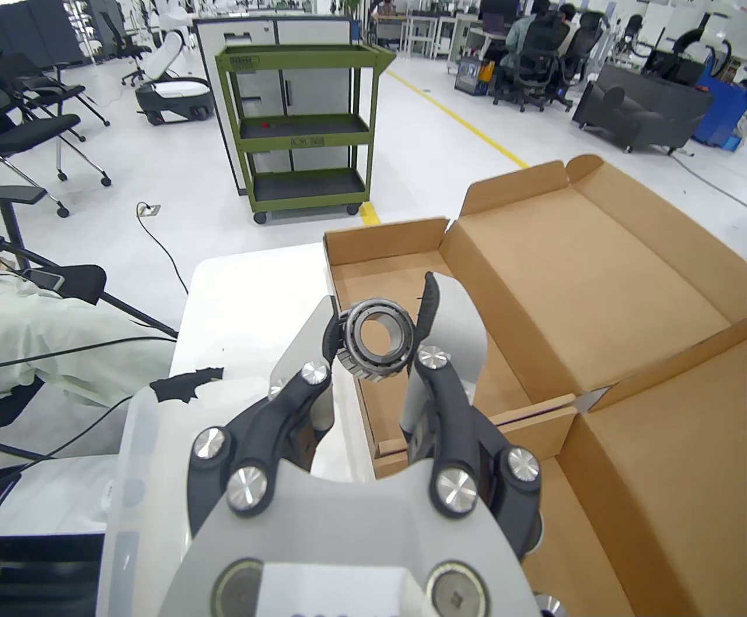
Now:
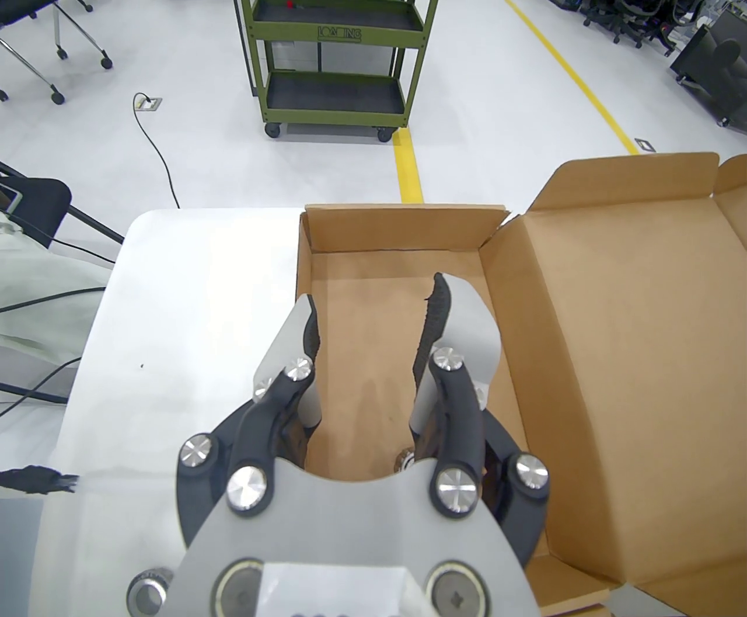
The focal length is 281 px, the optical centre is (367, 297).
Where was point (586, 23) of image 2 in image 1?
[495, 102]
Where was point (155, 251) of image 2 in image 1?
[218, 283]
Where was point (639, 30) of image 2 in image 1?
[540, 97]
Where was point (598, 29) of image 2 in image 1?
[505, 105]
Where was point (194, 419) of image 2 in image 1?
[269, 375]
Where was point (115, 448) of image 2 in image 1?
[212, 404]
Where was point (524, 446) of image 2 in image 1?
[495, 351]
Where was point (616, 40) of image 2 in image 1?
[522, 109]
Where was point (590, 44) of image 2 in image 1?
[502, 117]
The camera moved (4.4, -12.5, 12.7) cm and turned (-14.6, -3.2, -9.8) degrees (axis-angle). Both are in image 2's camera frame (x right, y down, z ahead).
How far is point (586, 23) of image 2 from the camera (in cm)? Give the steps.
Match in image 1: (495, 102)
Lens distortion: too large to triangulate
Estimated depth ≈ 219.4 cm
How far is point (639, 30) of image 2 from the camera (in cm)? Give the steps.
Match in image 1: (540, 97)
Lens distortion: too large to triangulate
Estimated depth ≈ 215.5 cm
